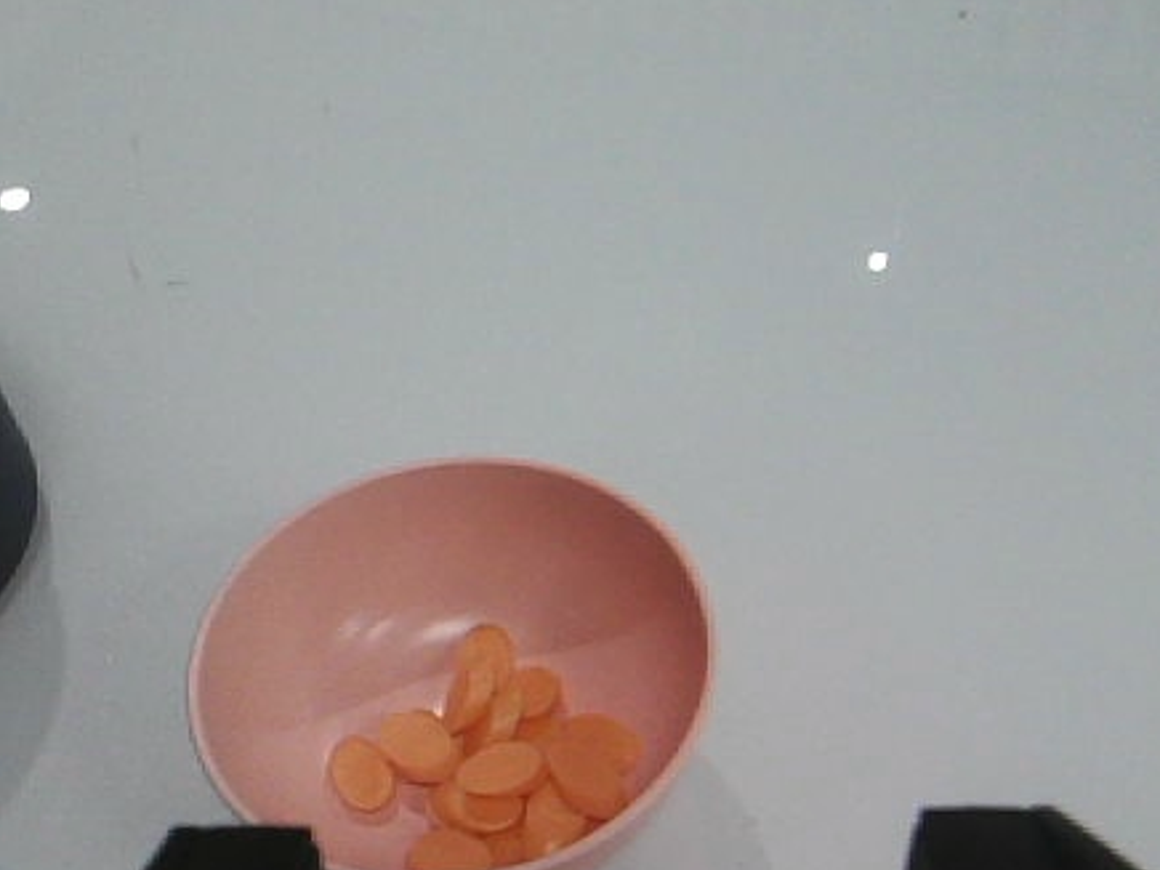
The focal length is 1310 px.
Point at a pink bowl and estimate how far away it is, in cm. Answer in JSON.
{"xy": [336, 623], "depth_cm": 37.9}
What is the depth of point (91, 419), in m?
0.477
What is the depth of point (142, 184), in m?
0.570
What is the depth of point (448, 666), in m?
0.390
